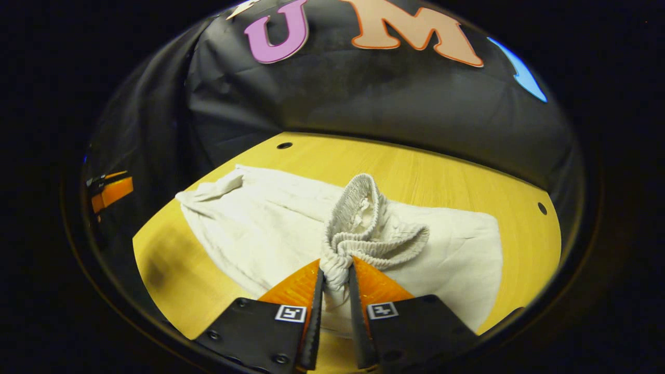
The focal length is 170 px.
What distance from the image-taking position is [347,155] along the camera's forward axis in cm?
40.0

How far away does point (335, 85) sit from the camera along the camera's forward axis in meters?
0.345

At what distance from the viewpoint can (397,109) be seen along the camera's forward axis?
36.2cm

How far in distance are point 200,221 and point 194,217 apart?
0.082 ft

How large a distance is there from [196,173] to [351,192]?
3.072 feet

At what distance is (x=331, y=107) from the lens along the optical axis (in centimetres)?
40.3

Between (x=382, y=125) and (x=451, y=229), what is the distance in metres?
0.365

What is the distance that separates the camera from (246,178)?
0.993ft

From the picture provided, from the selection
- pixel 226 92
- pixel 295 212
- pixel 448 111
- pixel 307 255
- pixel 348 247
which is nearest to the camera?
pixel 348 247

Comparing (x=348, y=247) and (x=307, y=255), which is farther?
(x=307, y=255)

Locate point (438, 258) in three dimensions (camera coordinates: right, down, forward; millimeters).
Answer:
(107, 78, 132)

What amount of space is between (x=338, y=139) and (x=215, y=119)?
49.8 centimetres

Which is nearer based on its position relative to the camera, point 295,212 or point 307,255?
point 307,255

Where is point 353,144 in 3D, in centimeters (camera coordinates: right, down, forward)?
(5.5, -15.1, 45.1)

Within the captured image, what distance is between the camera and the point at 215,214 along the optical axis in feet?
0.742

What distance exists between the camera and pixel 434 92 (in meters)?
0.284

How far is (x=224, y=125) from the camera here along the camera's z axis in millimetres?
501
